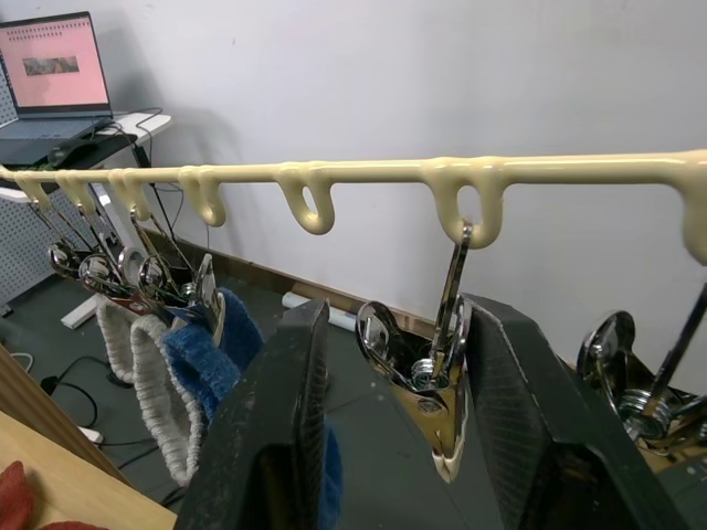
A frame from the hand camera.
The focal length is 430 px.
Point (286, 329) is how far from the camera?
Close to 0.082m.
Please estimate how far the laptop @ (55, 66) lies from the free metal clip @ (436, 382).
roughly 1.366m
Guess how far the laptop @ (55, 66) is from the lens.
The depth is 1.082m.
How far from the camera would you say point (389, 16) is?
The depth is 0.773m.
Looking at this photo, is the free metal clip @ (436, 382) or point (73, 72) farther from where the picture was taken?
That's point (73, 72).
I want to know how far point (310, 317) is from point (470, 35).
I get 0.788m.
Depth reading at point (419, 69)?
It's 0.800m away.
